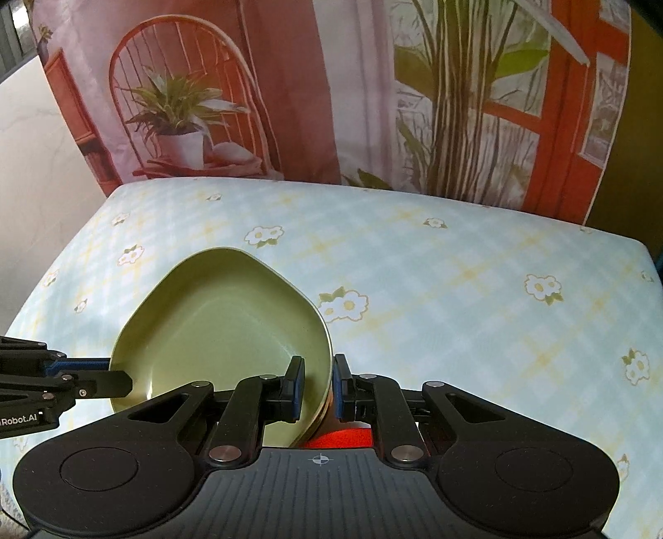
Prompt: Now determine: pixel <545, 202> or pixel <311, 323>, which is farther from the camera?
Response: It's pixel <545, 202>.

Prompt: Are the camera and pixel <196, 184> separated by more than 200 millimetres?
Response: yes

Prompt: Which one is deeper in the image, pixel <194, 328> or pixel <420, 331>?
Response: My answer is pixel <420, 331>.

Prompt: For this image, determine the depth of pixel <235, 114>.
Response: I'd say 444 millimetres.

